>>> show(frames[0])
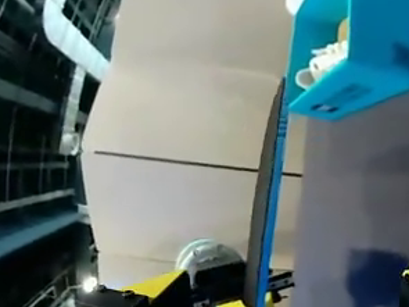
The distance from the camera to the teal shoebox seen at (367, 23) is 0.36 m.
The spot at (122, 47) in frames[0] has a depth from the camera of 1.86 m.
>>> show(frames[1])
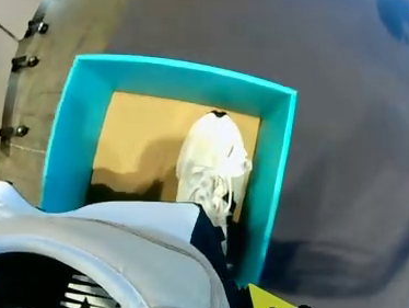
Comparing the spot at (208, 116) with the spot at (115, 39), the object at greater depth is the spot at (115, 39).
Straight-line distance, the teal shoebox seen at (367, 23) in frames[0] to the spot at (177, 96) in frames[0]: 1.51 m.
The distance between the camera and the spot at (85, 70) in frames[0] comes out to 5.88 m.
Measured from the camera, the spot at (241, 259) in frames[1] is 0.32 m away.
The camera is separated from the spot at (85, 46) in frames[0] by 5.60 m.
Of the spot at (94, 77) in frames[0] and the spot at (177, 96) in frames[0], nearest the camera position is the spot at (177, 96) in frames[0].
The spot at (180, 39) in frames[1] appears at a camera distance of 0.42 m.
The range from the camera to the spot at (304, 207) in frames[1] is 0.40 m.
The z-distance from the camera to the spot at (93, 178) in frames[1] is 0.38 m.
